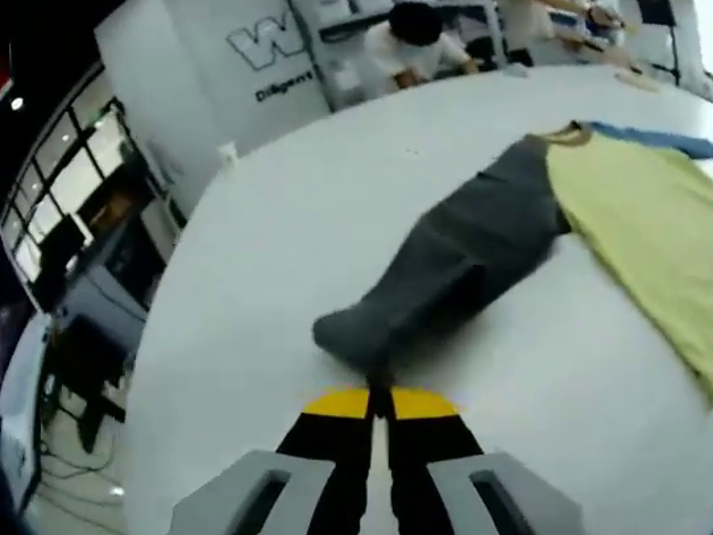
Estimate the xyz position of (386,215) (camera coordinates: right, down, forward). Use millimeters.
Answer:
(33, -58, 307)

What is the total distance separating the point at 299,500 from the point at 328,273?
23.0 cm

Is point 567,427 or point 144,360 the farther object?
point 144,360

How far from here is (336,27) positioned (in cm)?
148.3

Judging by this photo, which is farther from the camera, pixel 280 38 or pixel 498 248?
pixel 280 38

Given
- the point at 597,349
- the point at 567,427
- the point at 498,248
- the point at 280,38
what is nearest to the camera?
the point at 567,427

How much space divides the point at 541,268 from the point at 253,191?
0.526 meters

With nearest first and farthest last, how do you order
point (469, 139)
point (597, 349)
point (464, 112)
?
point (597, 349) → point (469, 139) → point (464, 112)

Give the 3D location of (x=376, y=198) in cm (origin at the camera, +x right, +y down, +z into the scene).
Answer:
(2.4, -8.6, 34.2)

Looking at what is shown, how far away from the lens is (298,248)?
0.322 meters

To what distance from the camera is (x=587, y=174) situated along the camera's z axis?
234 mm

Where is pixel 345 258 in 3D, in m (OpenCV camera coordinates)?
(-0.010, -0.008, 0.277)

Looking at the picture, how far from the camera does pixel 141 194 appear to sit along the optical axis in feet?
5.886

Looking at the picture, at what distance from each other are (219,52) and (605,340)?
9.253ft

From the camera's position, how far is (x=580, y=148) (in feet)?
0.899

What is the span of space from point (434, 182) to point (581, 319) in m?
0.238

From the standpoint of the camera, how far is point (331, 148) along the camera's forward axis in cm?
56.3

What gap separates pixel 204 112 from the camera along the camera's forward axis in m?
1.821

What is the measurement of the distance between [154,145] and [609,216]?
268.1 cm

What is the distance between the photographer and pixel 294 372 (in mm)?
204

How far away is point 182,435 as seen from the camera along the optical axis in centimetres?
18.7

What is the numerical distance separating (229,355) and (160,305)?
227mm
